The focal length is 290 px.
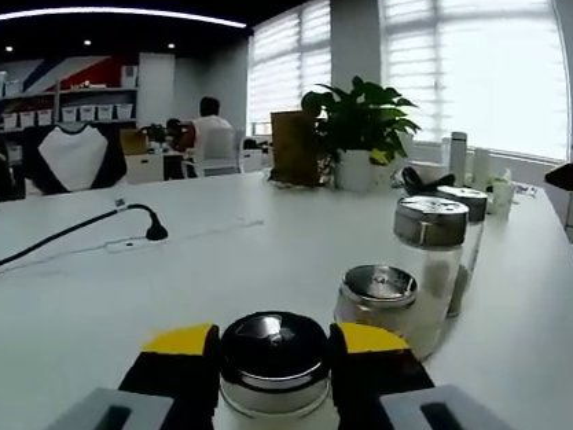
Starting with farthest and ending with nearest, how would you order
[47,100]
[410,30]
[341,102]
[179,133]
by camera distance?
[47,100]
[179,133]
[410,30]
[341,102]

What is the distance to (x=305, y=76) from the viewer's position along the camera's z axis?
3186 mm

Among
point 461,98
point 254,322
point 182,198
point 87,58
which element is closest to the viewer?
point 254,322

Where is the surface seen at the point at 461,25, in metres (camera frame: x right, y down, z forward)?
(1.450, -1.511, 1.655)

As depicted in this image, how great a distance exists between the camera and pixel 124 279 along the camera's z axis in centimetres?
29.8

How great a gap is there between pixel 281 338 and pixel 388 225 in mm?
481

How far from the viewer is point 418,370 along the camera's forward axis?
0.07m

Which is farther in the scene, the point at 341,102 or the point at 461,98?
the point at 461,98

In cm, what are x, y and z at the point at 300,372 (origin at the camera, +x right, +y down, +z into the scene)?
(0.5, 5.3, 8.6)

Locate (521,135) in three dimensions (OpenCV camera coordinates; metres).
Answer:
(1.737, -0.549, 1.540)

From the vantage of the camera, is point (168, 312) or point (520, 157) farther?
point (520, 157)

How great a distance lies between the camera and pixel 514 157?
1.60 metres

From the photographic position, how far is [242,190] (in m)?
0.86

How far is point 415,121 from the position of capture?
2.23 m

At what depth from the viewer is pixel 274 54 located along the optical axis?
3557 millimetres

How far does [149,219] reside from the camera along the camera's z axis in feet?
1.74

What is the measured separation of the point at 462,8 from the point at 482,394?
266.3 centimetres

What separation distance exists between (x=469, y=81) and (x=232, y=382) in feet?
8.15

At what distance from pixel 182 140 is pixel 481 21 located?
2.93 metres

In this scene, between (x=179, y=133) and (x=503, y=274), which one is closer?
(x=503, y=274)

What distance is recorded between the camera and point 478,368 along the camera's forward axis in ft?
0.55

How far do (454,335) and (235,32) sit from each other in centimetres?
510.5

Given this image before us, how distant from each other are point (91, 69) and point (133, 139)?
265.3 centimetres
